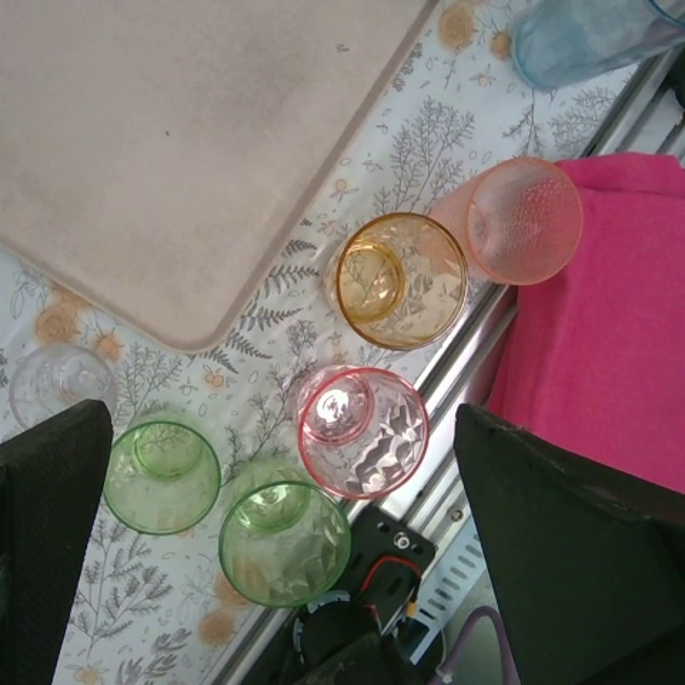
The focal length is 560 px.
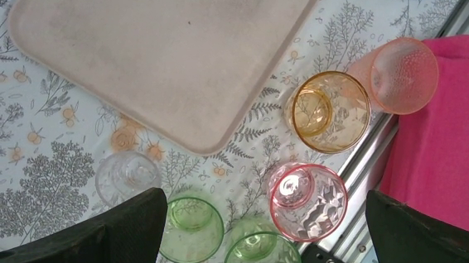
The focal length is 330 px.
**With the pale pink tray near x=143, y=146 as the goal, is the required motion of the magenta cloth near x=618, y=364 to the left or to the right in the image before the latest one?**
Left

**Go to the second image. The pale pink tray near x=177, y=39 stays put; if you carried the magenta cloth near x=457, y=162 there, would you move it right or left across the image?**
Left

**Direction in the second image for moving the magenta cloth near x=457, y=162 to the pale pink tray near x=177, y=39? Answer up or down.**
Up

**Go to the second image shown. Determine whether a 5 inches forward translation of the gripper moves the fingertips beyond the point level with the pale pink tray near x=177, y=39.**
No

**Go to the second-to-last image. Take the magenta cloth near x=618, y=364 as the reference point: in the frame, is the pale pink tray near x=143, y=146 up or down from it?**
Up

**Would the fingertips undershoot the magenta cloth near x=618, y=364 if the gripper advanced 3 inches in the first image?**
Yes

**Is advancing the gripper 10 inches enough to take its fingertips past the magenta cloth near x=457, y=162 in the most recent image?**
Yes

